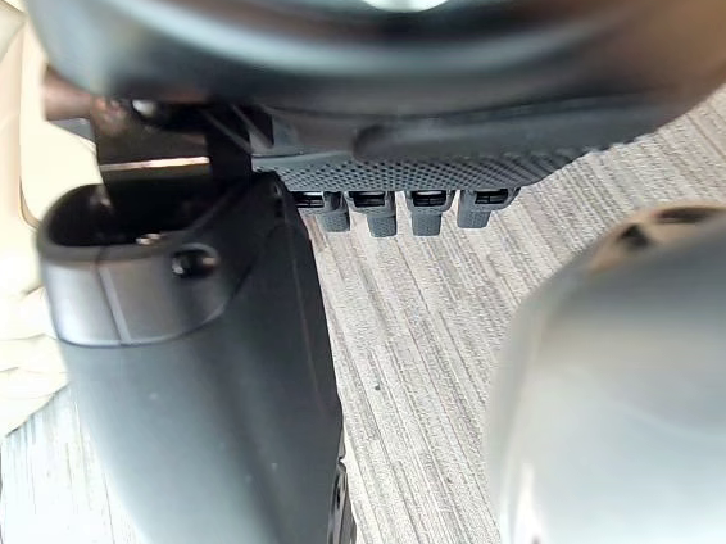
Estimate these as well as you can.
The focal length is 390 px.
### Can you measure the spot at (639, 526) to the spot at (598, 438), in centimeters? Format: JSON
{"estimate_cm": 1.2}

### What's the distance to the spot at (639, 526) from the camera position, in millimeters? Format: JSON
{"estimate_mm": 51}

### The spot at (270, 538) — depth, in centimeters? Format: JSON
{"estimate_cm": 5.8}

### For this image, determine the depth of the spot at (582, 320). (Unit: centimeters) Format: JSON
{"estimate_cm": 6.6}

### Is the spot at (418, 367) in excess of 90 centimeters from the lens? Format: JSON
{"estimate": false}

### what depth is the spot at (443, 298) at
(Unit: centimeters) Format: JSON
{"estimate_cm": 65.6}

